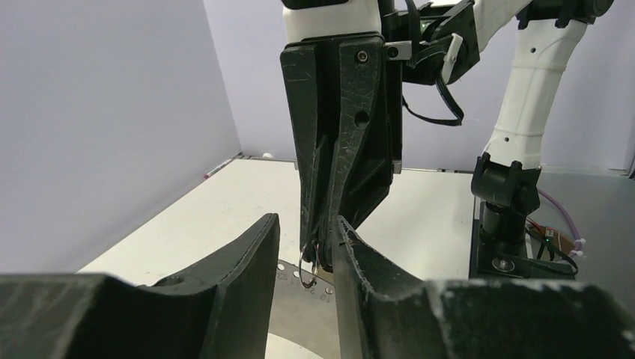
### Report the point-to-point distance between the spot at pixel [547, 217] and the spot at pixel [23, 229].
[A] 50cm [B] 97cm
[B]

### depth of the spot at pixel [547, 217]
[A] 83cm [B] 163cm [C] 59cm [D] 116cm
[C]

### For this image, determine the depth of the spot at pixel [281, 123].
[A] 101cm [B] 61cm
[A]

### Please report the distance between the lens and the spot at pixel [496, 45].
[A] 249cm [B] 35cm [C] 67cm [D] 129cm
[C]

### How far is the spot at pixel [226, 89] from me, looking through this camera?
[A] 103cm [B] 52cm
[A]

